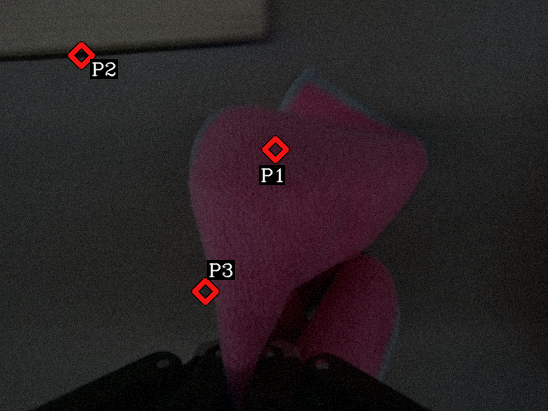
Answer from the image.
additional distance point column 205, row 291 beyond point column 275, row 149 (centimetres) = 9
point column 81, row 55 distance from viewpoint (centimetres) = 18
